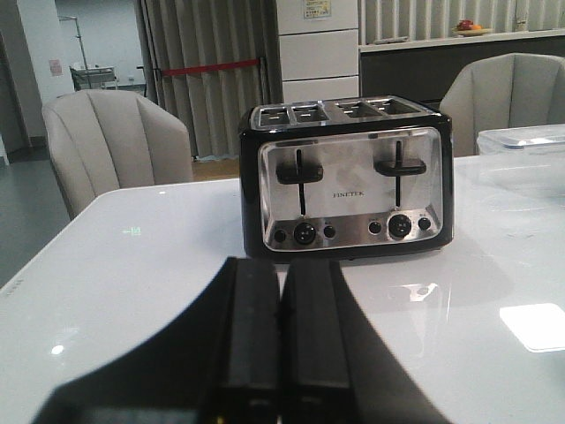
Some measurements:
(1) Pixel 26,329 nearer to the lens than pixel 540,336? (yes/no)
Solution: No.
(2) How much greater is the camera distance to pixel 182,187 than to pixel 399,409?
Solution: 82.5 cm.
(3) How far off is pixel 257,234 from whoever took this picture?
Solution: 51.7 cm.
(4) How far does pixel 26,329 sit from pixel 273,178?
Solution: 30.6 cm.
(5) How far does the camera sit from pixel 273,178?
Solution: 49.9 cm.
